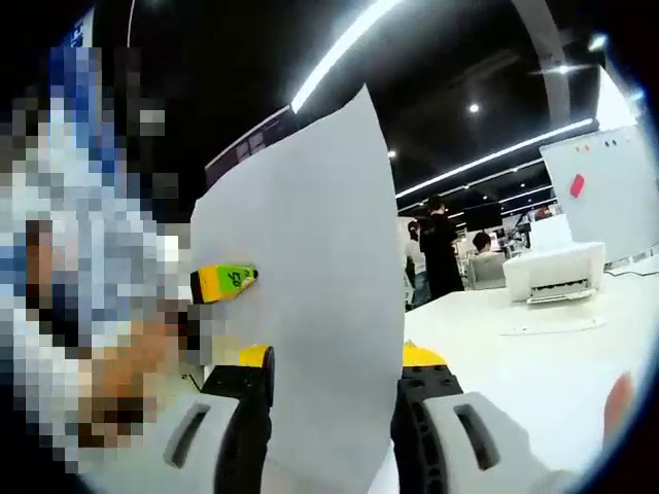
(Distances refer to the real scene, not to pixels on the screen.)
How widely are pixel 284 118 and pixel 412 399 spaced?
2.857 ft

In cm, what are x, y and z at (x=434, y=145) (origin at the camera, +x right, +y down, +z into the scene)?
(175.1, -176.6, 305.8)

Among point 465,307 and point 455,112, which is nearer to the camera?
point 465,307

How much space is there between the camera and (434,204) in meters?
2.293

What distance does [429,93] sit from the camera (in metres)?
1.974

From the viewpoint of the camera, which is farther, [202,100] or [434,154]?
[434,154]

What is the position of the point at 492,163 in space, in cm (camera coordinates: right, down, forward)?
(354.8, -190.0, 346.7)

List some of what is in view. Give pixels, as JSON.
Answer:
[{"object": "white box-shaped printer", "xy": [556, 273]}, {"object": "white table", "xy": [515, 361]}]

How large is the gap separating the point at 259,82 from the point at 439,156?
10.536ft

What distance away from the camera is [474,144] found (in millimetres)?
2891

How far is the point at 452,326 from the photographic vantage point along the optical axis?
0.526 metres

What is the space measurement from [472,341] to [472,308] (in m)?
0.326

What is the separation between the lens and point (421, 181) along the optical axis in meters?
4.208

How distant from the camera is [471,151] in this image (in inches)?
122.39

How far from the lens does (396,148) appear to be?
10.448 ft

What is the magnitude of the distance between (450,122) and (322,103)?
192.3 cm

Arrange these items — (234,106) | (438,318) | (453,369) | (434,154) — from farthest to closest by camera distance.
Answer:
(434,154) → (234,106) → (438,318) → (453,369)

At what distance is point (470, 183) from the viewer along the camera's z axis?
4426mm
